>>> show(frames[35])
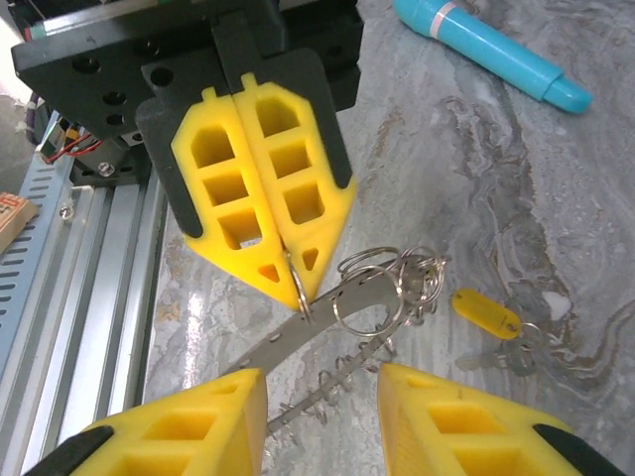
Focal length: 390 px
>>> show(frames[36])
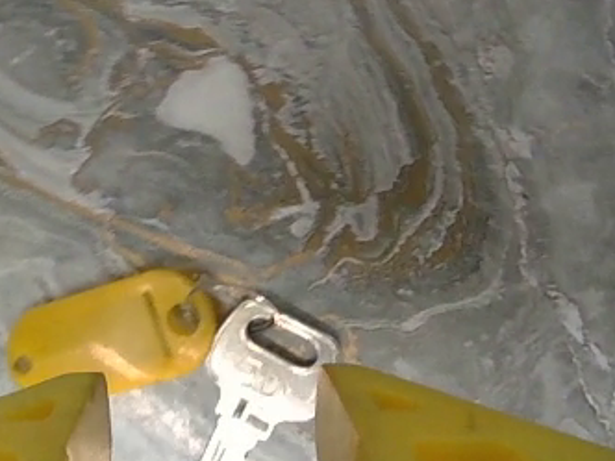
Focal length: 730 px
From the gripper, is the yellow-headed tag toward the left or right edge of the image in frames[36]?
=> left
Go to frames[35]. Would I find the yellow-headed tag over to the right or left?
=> right
